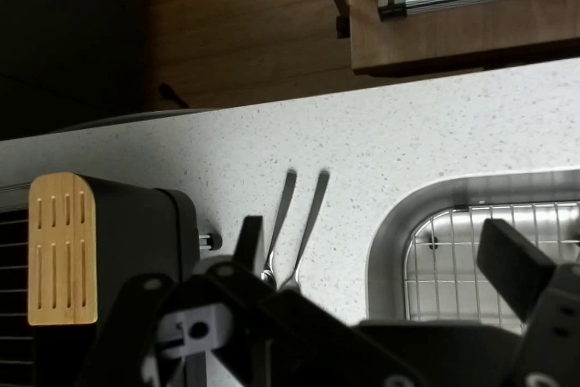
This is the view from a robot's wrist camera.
Sanity check: how long is the slotted wooden lid at (62,282) really?
109 millimeters
Report the depth value at the slotted wooden lid at (62,282).
287 millimeters
